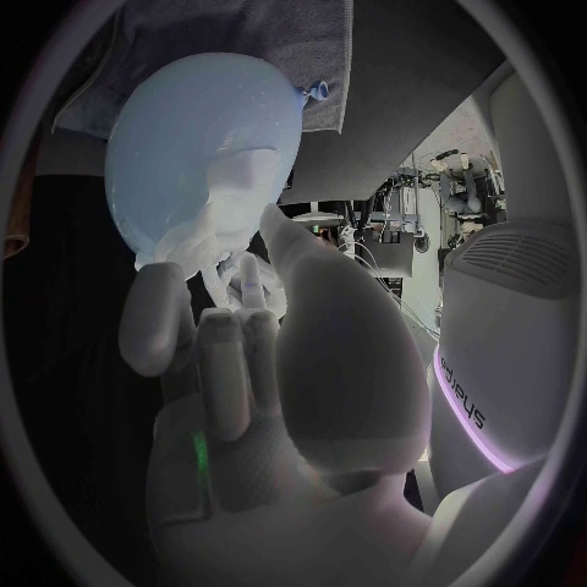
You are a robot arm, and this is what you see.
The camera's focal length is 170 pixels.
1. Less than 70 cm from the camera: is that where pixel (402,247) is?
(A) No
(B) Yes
A
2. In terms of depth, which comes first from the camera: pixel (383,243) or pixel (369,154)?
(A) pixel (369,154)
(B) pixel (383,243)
A
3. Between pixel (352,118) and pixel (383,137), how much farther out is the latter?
3.0 cm
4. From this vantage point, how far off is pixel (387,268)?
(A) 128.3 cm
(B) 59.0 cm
A
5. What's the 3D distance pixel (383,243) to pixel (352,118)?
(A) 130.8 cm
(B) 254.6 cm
A
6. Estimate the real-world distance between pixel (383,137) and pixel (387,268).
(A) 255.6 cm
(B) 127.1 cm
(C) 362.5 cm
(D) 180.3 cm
B
